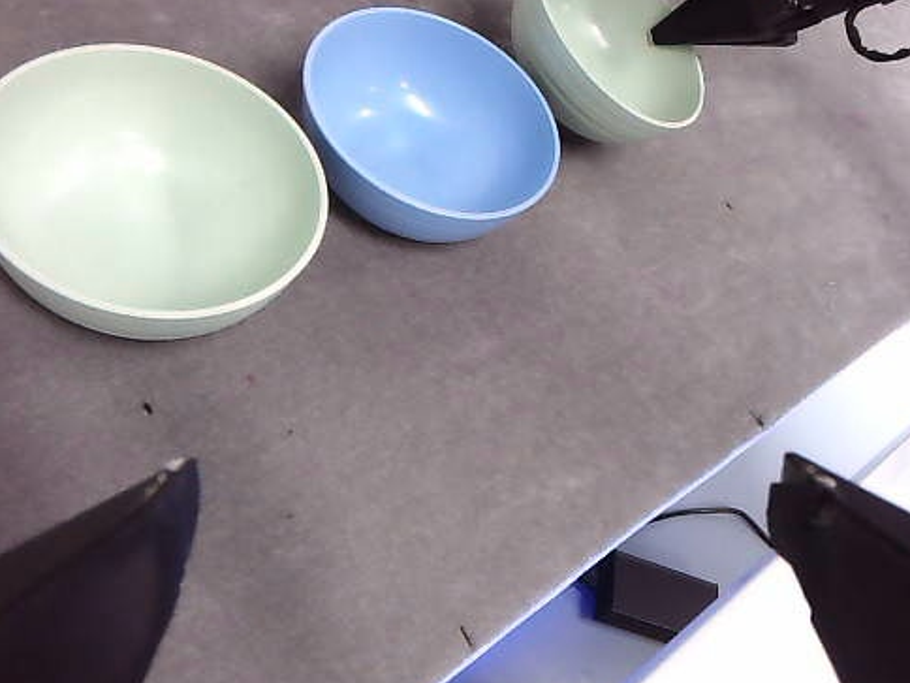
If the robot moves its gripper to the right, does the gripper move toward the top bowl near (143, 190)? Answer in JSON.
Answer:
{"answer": false}
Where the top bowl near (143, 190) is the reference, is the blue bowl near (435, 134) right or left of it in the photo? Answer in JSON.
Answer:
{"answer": "right"}
